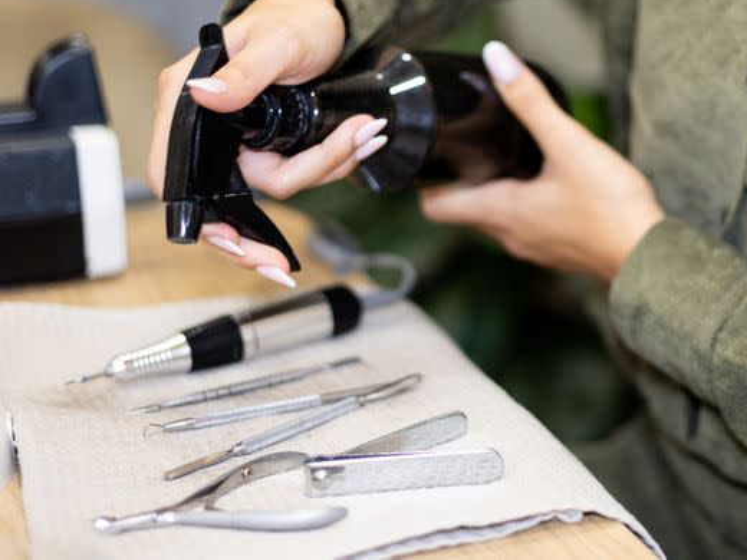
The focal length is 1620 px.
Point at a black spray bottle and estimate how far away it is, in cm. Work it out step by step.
Position in the image: (311, 111)
Opposite edges: (167, 160), (563, 99)
Apparent size = √((563 - 167)² + (160 - 99)²) = 401 px
Physical size ≈ 18.0 cm
Depth = focal length × physical size / apparent size = 1620 × 18.0 / 401 = 72.7 cm
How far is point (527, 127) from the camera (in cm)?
80.3
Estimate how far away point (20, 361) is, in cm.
68.6
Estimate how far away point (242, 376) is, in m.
0.691
